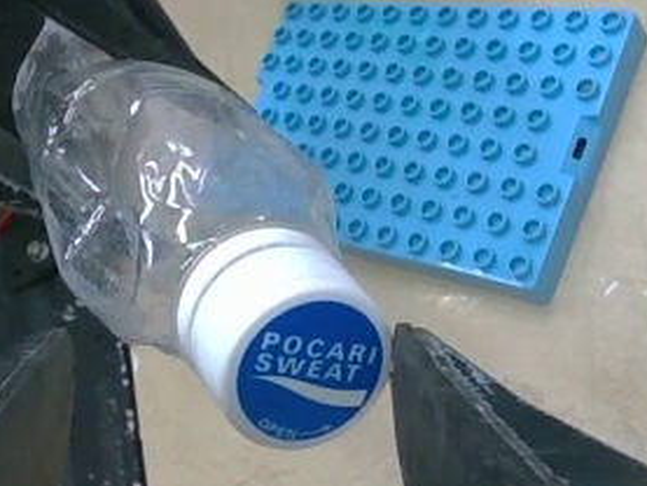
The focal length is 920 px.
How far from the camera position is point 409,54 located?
44.1 cm

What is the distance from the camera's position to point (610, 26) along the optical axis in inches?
15.16

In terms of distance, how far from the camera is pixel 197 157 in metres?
0.171

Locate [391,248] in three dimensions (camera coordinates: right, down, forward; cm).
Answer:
(2.8, 0.2, 40.4)

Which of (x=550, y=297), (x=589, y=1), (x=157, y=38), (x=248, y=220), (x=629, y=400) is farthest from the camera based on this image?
(x=589, y=1)

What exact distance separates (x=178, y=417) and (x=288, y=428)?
322mm

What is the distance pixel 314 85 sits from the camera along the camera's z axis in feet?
1.529

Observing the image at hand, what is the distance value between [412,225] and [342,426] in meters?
0.262

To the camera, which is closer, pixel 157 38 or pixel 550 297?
pixel 157 38

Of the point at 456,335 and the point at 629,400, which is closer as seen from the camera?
the point at 629,400

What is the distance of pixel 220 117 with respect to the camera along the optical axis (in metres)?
0.180

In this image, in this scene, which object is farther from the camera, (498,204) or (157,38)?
(498,204)

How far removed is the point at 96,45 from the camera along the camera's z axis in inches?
9.19

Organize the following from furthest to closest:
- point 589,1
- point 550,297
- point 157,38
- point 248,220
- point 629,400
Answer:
point 589,1 → point 550,297 → point 629,400 → point 157,38 → point 248,220

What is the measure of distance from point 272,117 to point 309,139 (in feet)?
0.089

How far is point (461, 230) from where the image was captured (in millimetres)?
390

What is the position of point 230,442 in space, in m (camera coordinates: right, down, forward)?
(-0.045, 0.094, 0.431)

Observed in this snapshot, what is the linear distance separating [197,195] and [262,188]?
0.039ft

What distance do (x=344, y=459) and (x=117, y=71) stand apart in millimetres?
241

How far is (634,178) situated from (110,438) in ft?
0.916

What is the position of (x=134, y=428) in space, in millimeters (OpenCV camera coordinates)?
(-97, 94, 462)

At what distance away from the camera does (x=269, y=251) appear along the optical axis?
145 millimetres

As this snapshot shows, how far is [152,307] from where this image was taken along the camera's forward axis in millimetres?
167
